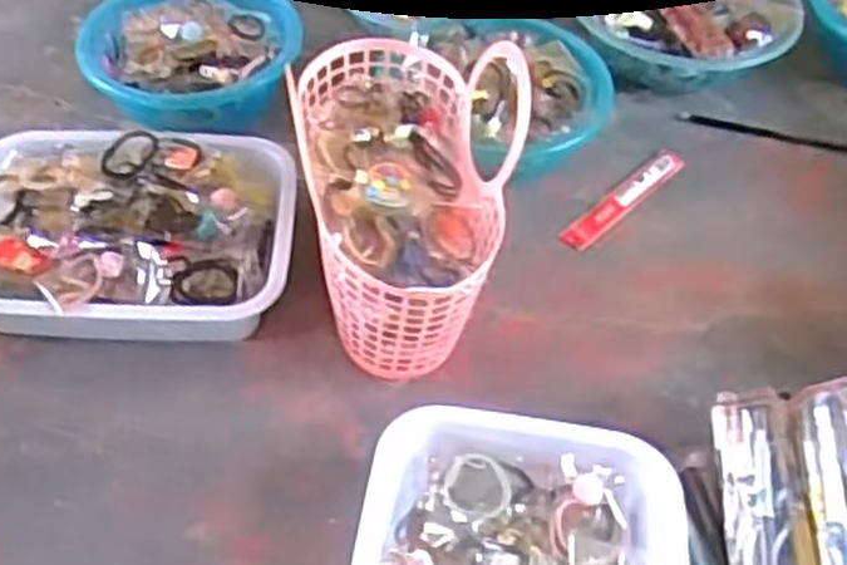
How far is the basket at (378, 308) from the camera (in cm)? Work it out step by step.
Endpoints: (403, 40), (403, 380)
True size ≈ 28.0 cm
Size in the image = 380 − 40 = 340 px
Focal length ≈ 960 px
Depth = focal length × true size ÷ size in the image = 960 × 28.0 ÷ 340 = 79.1 cm
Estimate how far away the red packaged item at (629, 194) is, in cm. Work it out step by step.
Endpoints: (567, 246), (677, 154)
True size ≈ 14.0 cm
Size in the image = √((677 − 567)² + (246 − 154)²) = 143 px
Depth = focal length × true size ÷ size in the image = 960 × 14.0 ÷ 143 = 94.0 cm
